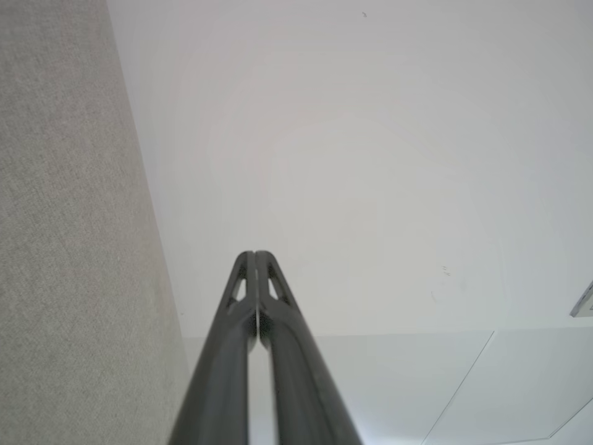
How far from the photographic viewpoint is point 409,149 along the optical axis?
547 millimetres

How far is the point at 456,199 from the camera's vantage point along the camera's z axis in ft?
1.97

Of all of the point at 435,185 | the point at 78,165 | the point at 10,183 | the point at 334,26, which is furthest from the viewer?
the point at 435,185

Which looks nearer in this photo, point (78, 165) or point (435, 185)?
point (78, 165)

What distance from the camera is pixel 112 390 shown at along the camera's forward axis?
0.875 ft

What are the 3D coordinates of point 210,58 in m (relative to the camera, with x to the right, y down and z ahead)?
(-0.138, -0.265, 0.466)

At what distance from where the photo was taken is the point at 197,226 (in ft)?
2.09

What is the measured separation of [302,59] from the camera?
0.47 m

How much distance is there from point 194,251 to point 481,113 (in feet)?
1.95

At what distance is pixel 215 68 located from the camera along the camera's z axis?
475 mm

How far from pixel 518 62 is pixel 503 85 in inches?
1.35

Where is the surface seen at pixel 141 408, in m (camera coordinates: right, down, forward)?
(-0.178, 0.216, 0.335)

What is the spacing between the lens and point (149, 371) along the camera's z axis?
14.21 inches

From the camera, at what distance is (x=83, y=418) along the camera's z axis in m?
0.22

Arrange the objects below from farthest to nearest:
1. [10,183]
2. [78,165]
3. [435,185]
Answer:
1. [435,185]
2. [78,165]
3. [10,183]

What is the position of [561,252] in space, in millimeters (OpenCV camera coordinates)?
(534, 60, 672)

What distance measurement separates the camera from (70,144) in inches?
8.22

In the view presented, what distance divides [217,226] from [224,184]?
0.10m

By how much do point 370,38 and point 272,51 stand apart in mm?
147

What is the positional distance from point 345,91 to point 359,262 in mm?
360

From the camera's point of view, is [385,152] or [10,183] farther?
[385,152]

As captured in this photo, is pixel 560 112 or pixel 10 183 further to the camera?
pixel 560 112

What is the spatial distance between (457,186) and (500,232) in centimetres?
14.7
